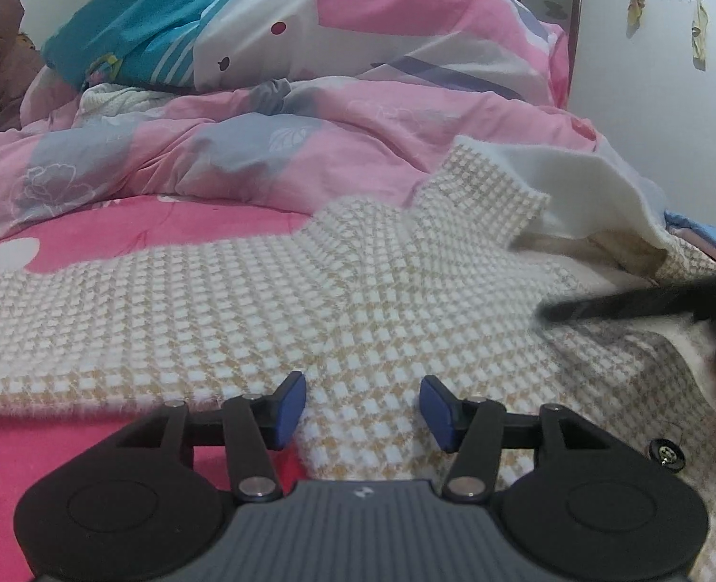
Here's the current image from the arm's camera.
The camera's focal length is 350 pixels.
(1) what is distance between the surface at (315,83) and the surface at (301,289)
[cm] Roughly is fine. Leave out the unit.
Solution: 36
(2) How much distance separates the camera from the houndstooth jacket at (265,298)? [cm] Roughly is fine. Leave out the unit.
Solution: 20
(3) Out of the surface at (556,248) and the surface at (337,338), which one is the farther away?
Solution: surface at (556,248)
